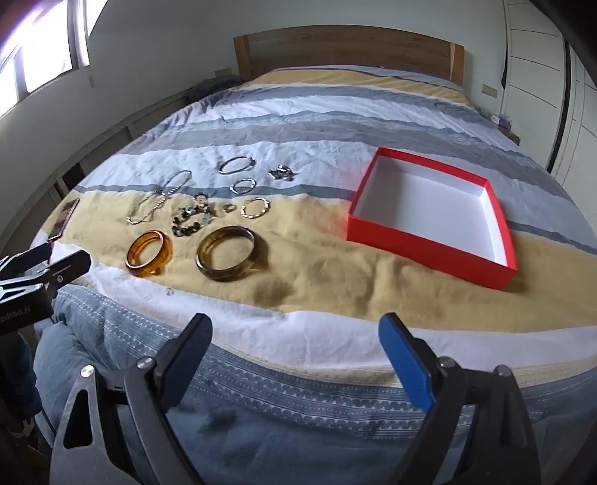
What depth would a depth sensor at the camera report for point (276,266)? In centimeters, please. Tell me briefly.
23.3 cm, roughly.
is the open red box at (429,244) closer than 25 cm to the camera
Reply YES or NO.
YES
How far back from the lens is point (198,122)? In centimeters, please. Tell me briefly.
Approximately 71.6 cm.
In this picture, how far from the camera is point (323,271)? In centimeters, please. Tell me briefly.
Looks like 22.2 cm.
